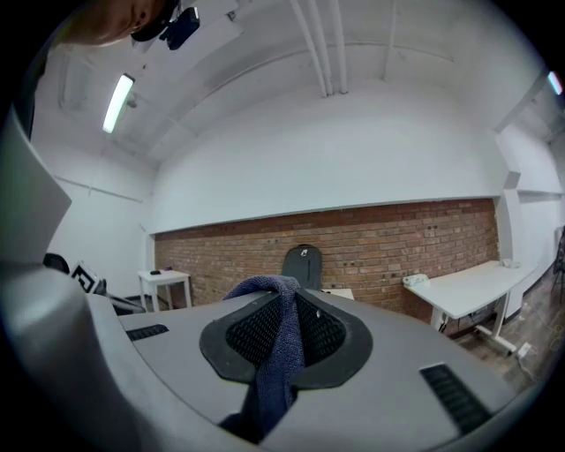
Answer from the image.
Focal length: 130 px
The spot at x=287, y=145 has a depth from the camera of 116.6 cm.
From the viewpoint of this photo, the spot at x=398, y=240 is 89.0 cm away.
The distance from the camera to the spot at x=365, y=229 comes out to 99.9 cm.
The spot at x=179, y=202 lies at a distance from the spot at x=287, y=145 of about 179.2 cm.
